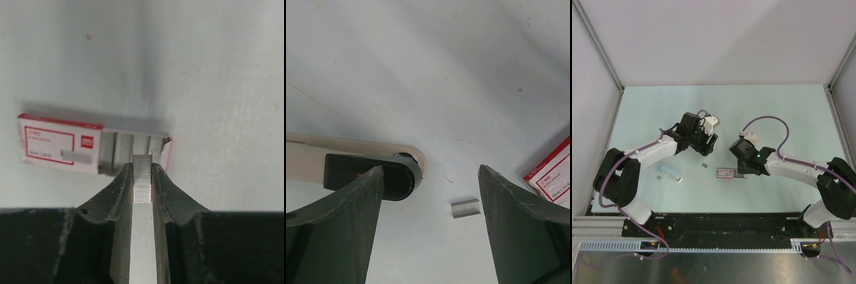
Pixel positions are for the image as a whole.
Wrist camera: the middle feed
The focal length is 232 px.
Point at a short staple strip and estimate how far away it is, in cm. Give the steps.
Pixel: (466, 208)
Opposite edges: (452, 210), (478, 205)
Size in pixels = √((478 - 452)² + (210 - 205)²) = 26 px
Real size ≈ 2.6 cm
Depth = focal length · real size / size in pixels = 232 · 2.6 / 26 = 23.2 cm
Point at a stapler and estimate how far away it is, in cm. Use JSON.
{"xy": [315, 163], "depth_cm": 16.3}
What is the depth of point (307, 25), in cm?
19.5
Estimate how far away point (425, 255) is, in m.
0.23
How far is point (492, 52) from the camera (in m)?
0.20
